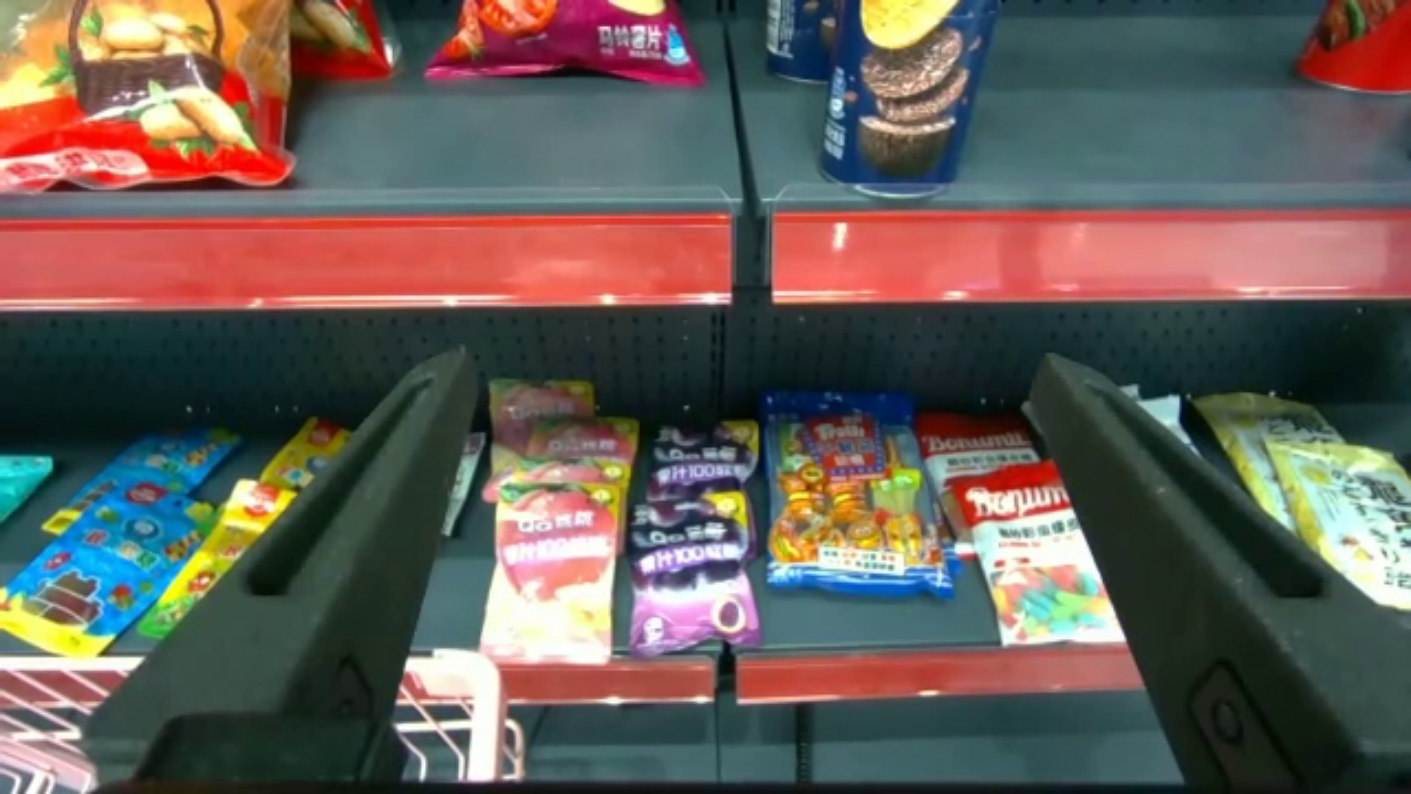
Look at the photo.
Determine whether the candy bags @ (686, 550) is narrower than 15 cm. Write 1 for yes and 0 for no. 1
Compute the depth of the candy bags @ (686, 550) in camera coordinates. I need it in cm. Around 65 cm.
